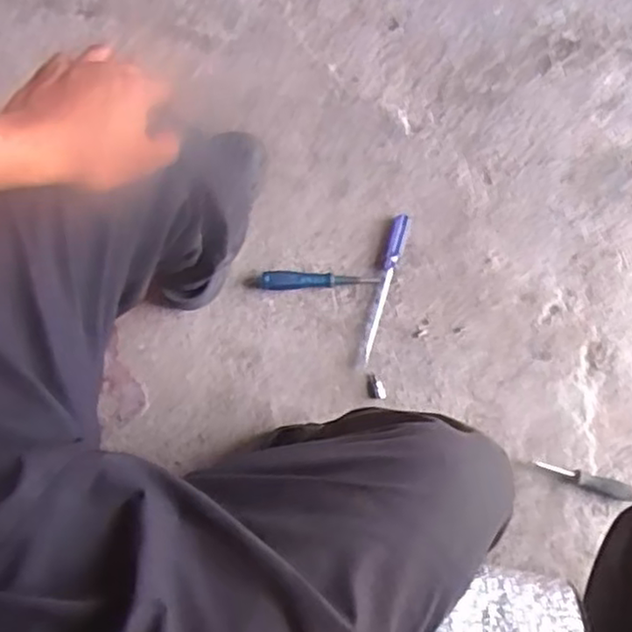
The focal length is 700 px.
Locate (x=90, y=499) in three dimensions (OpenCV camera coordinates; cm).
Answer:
(-13.5, 10.9, 42.4)

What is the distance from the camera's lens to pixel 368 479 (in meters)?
0.467

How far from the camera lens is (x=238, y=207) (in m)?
0.870

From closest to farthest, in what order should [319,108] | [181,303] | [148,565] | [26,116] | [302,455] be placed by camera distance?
[148,565], [26,116], [302,455], [181,303], [319,108]

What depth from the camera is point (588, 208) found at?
3.426 feet

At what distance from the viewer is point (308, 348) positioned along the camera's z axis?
1.013 m

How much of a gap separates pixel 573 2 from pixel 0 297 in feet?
3.376

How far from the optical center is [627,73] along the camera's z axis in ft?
3.586

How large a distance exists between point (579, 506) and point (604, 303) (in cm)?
28.7

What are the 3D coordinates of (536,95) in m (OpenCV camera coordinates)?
(0.350, -0.351, 1.094)

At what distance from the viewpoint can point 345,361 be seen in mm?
1009

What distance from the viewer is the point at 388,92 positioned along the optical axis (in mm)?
1088

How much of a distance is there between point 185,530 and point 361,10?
932 millimetres

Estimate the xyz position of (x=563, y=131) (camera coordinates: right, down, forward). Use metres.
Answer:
(0.385, -0.288, 1.073)

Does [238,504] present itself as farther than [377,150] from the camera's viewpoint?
No

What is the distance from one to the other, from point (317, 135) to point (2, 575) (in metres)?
0.806

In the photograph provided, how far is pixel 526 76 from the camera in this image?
3.607 feet

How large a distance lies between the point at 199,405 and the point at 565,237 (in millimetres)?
587

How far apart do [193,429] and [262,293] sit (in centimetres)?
21.4

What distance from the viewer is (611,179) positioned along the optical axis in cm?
105.6

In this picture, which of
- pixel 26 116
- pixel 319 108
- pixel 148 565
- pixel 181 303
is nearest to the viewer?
pixel 148 565

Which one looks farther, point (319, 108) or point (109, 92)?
point (319, 108)

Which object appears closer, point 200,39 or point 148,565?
point 148,565
